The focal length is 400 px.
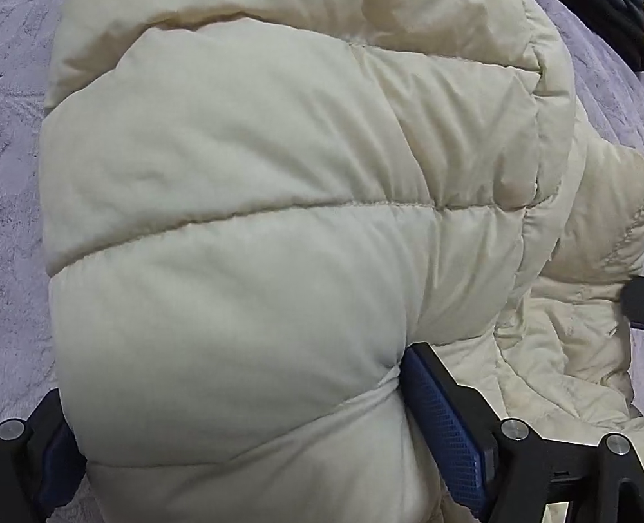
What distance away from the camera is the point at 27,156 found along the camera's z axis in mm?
128

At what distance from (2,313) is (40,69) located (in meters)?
0.113

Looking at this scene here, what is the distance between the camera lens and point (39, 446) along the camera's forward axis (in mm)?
60

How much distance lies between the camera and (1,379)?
4.42 inches

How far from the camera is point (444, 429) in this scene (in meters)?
0.087

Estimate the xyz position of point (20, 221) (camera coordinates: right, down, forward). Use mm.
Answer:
(-119, -15, 124)

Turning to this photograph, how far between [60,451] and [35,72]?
0.165 meters

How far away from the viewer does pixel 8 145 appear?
0.124 m

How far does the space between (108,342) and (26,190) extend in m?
0.105

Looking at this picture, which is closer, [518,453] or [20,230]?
[518,453]

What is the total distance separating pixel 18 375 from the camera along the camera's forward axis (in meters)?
0.116

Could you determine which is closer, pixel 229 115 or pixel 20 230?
pixel 229 115

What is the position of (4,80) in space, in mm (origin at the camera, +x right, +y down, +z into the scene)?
(-144, -84, 125)

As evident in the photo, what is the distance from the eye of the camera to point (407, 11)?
97 millimetres

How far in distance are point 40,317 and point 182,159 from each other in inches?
4.06

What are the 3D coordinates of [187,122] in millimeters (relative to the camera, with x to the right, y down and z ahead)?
(-26, -28, 72)

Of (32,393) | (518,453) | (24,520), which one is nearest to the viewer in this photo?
(24,520)

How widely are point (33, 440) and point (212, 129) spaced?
3.02 inches

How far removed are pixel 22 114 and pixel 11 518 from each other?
0.529ft

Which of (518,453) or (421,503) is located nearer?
(518,453)

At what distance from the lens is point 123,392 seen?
0.070m

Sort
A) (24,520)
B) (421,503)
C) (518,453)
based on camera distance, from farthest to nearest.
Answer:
(421,503) → (518,453) → (24,520)

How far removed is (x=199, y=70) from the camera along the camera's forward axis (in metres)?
0.074
